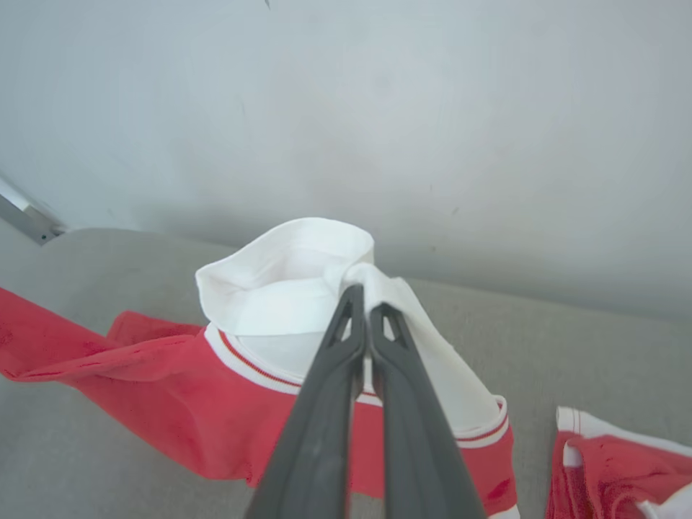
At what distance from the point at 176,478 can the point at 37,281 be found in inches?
16.09

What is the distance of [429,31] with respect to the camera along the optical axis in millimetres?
279

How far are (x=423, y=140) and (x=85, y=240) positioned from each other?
1.773 ft

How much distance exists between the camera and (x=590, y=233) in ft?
1.216

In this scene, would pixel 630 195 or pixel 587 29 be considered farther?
pixel 630 195

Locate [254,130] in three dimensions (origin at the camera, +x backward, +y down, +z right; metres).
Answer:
(-0.455, -0.162, -0.114)

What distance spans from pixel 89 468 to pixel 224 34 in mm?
443

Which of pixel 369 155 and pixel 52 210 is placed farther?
pixel 52 210

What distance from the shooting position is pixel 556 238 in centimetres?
39.6

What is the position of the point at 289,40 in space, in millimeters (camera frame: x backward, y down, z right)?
(-338, -209, -54)

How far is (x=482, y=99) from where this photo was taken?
0.305 meters

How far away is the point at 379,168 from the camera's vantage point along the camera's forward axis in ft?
1.379

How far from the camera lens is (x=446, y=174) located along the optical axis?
15.23 inches

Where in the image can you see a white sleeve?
(281, 281)

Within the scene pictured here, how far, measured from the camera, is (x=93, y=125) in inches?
23.38

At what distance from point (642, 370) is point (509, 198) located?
212 mm

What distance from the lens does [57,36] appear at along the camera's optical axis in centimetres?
46.3

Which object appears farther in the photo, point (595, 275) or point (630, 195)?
point (595, 275)
